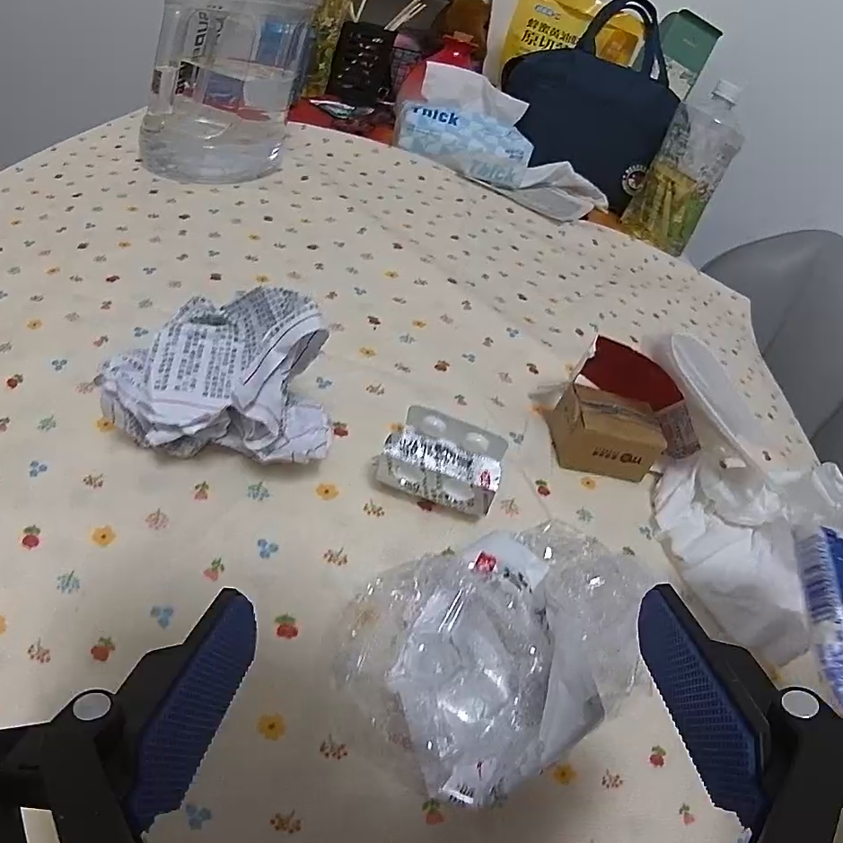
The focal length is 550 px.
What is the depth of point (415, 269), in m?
0.334
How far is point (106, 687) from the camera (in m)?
0.119
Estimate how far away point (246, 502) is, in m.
0.179
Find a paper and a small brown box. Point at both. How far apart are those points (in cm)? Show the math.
Paper: at (212, 374), depth ≈ 16.5 cm
Small brown box: at (601, 432), depth ≈ 23.2 cm
Gap in the image plane ≈ 14.3 cm
Depth gap = 23.2 - 16.5 = 6.7 cm
Distance = sqrt(gap in the image plane^2 + depth gap^2) = sqrt(14.3^2 + 6.7^2) = 15.8 cm
